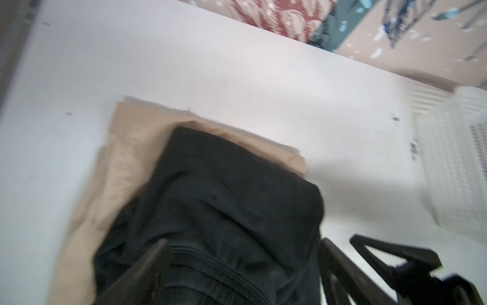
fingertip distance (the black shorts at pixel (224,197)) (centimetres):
12.7
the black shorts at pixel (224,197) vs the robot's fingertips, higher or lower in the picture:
higher
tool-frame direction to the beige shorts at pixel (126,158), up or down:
down
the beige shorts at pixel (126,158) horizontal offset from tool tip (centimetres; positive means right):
-15.4
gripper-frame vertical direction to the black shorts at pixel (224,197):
down
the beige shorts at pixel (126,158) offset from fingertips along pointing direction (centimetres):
14.1
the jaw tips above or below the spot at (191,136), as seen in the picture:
below
